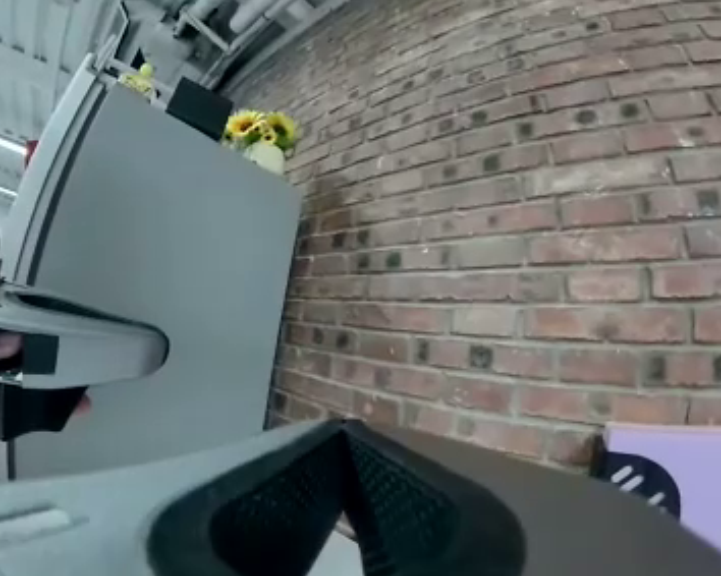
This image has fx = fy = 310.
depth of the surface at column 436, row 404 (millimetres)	512
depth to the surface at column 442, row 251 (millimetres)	566
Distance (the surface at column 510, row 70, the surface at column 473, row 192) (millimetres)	307
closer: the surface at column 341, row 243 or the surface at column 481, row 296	surface at column 481, row 296
